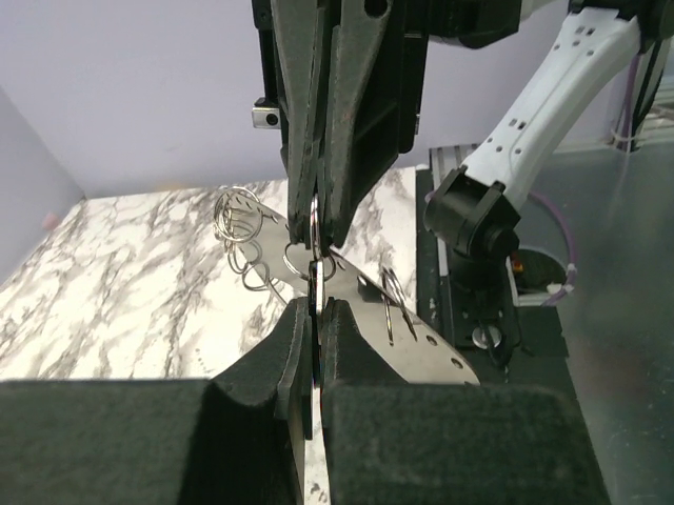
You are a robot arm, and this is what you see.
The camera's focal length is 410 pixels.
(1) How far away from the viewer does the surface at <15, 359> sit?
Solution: 57.5 centimeters
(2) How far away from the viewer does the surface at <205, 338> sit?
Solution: 53.5 centimeters
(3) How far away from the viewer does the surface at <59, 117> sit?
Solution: 76.4 centimeters
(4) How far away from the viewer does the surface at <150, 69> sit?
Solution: 68.4 centimeters
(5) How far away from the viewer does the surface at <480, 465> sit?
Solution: 3.0 centimeters
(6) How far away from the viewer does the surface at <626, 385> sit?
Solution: 39.1 centimeters
